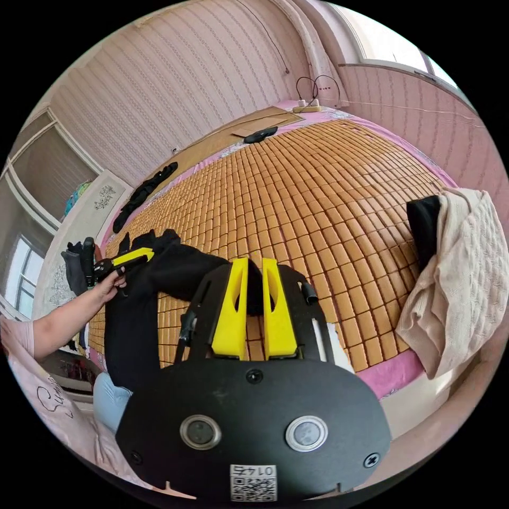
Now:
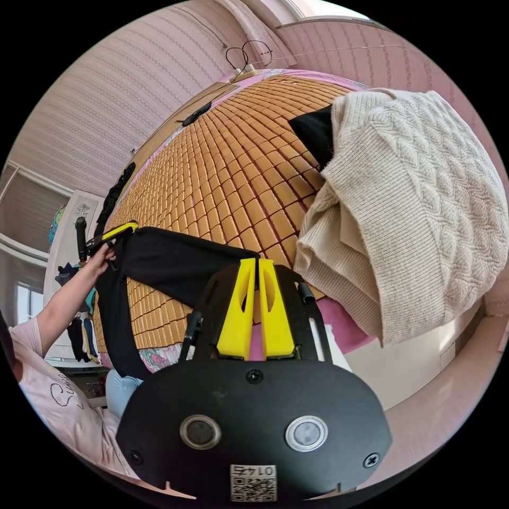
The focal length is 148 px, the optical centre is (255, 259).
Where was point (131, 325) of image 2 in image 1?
[163, 348]
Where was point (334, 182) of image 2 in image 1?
[442, 274]
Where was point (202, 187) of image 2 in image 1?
[298, 224]
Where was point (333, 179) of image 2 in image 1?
[442, 272]
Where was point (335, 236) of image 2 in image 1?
[428, 307]
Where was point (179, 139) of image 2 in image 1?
[240, 155]
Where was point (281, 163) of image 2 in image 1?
[383, 229]
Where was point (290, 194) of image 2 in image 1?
[394, 263]
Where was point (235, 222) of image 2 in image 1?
[346, 276]
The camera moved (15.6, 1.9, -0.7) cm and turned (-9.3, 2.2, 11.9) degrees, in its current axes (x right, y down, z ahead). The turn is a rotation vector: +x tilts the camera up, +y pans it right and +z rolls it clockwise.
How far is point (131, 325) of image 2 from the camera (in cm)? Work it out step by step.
Match in image 1: (163, 348)
Lens distortion: too large to triangulate
Estimated depth: about 29.1 cm
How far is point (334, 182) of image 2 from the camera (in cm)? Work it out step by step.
Match in image 1: (442, 274)
Lens distortion: too large to triangulate
Estimated depth: about 9.9 cm
